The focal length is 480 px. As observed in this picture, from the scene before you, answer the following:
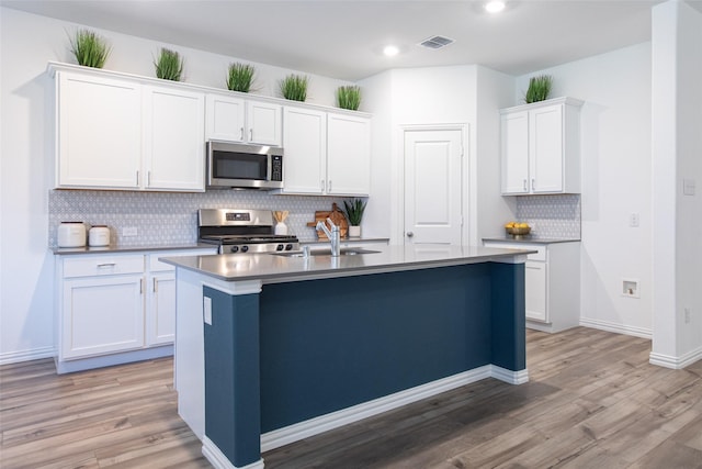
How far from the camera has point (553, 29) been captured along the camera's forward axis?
404 centimetres

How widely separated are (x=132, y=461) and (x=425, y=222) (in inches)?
143

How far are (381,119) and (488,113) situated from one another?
3.76 feet

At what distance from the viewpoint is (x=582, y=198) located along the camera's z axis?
4.86 m

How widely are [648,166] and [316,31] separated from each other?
10.6ft

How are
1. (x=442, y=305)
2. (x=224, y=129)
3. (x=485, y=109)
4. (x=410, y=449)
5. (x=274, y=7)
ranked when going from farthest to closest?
(x=485, y=109), (x=224, y=129), (x=274, y=7), (x=442, y=305), (x=410, y=449)

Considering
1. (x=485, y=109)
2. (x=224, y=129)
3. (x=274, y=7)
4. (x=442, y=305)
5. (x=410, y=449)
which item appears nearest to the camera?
(x=410, y=449)

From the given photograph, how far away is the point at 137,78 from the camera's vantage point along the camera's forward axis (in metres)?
3.81

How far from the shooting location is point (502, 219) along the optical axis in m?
5.26

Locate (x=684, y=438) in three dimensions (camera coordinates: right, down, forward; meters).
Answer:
(1.66, 1.01, 2.38)

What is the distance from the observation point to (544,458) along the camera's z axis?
7.13 feet

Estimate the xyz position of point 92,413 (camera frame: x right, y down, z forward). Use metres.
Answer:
(-1.47, 1.02, 2.71)

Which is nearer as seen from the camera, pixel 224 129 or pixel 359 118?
pixel 224 129

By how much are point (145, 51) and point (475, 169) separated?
334 centimetres

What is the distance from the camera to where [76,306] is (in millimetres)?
3416

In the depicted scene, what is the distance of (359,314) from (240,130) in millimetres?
2464

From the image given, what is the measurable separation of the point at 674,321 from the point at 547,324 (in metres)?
1.24

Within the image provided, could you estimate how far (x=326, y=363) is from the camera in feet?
8.18

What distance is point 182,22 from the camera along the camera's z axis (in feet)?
12.6

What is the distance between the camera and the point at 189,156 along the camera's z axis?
161 inches

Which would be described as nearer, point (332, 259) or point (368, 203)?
point (332, 259)

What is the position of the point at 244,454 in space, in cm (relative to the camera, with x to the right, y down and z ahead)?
(-45, 93, 202)
